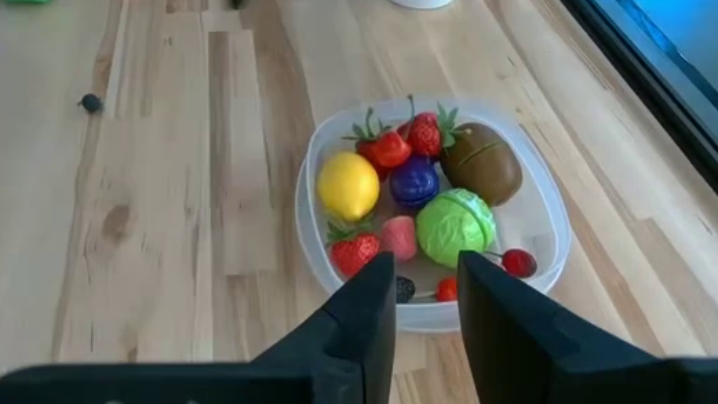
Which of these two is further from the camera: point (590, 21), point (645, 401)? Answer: point (590, 21)
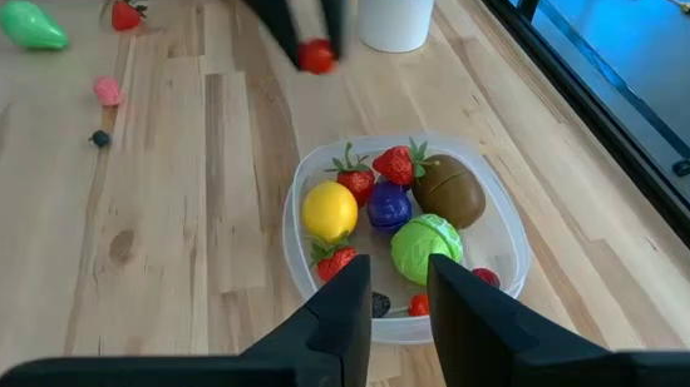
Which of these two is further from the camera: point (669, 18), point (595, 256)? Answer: point (669, 18)
